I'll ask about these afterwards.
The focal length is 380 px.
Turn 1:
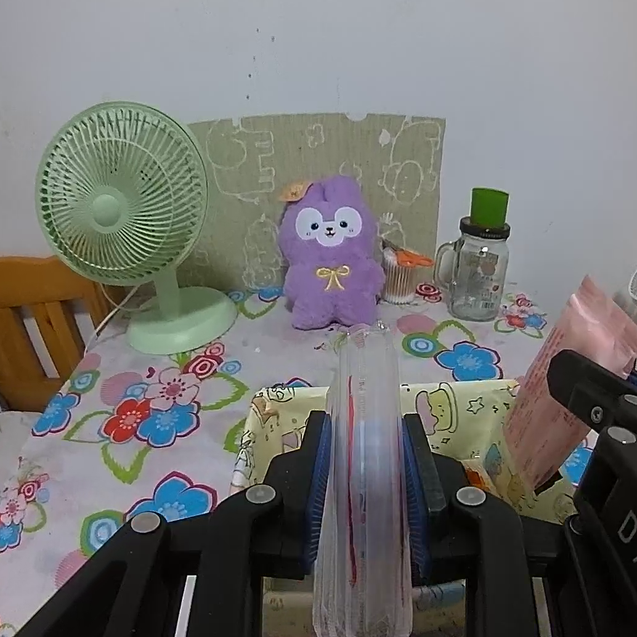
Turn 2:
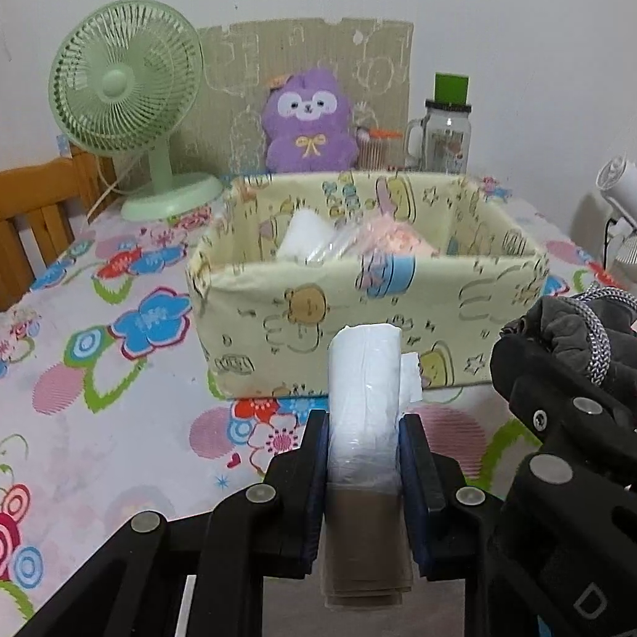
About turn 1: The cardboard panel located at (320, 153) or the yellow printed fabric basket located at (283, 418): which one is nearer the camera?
the yellow printed fabric basket

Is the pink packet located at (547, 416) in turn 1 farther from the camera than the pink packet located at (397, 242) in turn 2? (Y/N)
N

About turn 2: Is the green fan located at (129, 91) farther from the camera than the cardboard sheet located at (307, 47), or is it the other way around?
the cardboard sheet

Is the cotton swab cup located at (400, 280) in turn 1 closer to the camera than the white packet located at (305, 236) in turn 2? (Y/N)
N

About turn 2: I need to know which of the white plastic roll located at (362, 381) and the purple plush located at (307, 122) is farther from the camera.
the purple plush

